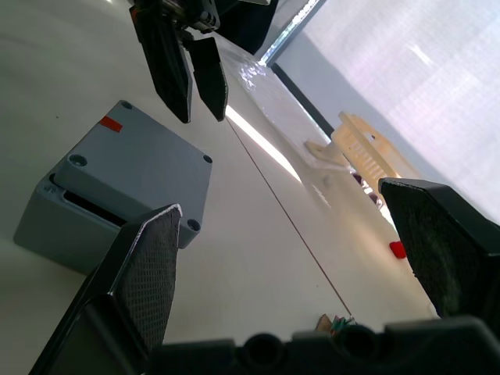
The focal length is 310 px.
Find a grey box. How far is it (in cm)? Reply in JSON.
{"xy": [130, 168], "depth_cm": 14.1}
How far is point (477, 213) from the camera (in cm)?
6.6
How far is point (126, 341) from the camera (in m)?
0.063
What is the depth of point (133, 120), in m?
0.171
